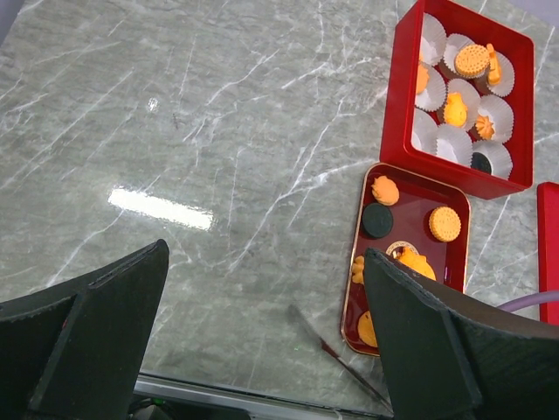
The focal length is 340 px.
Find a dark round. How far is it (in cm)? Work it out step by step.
Pixel: (377, 220)
Opposite edges: (377, 203), (377, 238)
Size in pixels = 238 − 203 = 35 px
Physical size ≈ 4.5 cm
Depth = focal length × physical size ÷ size in pixels = 340 × 4.5 ÷ 35 = 43.7 cm
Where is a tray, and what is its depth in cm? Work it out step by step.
Pixel: (458, 19)
Opposite edges: (388, 90), (533, 107)
Size in pixels = √((533 − 388)² + (107 − 90)²) = 146 px
Physical size ≈ 21.3 cm
Depth = focal length × physical size ÷ size in pixels = 340 × 21.3 ÷ 146 = 49.6 cm
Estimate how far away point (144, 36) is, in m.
0.413
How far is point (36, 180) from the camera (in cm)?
35.3
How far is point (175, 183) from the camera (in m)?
0.391
